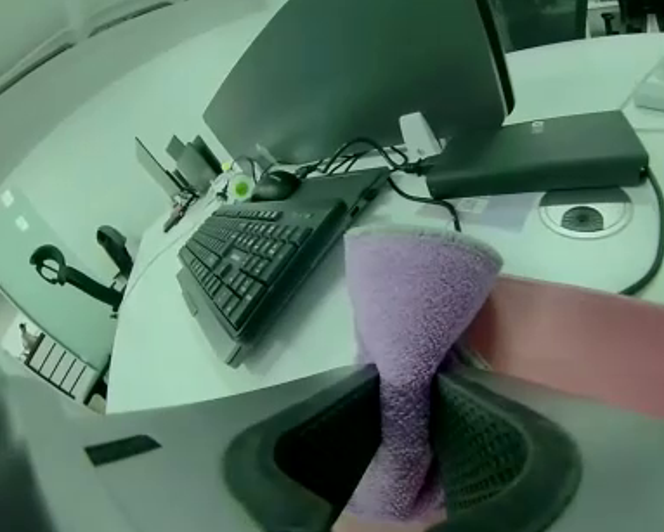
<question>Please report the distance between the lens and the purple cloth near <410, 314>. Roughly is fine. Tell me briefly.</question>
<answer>Close to 10 centimetres.</answer>
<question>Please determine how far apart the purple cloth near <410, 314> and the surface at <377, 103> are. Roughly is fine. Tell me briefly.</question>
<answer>The distance is about 30 centimetres.</answer>
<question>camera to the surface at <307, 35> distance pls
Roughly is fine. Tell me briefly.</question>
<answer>That's 27 centimetres.</answer>
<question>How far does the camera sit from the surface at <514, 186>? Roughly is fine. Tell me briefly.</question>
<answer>The surface at <514, 186> sits about 17 centimetres away.</answer>
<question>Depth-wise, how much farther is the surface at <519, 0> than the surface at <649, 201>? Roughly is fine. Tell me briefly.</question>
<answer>By about 32 centimetres.</answer>
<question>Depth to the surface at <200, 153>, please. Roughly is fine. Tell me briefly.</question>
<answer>It's 109 centimetres away.</answer>
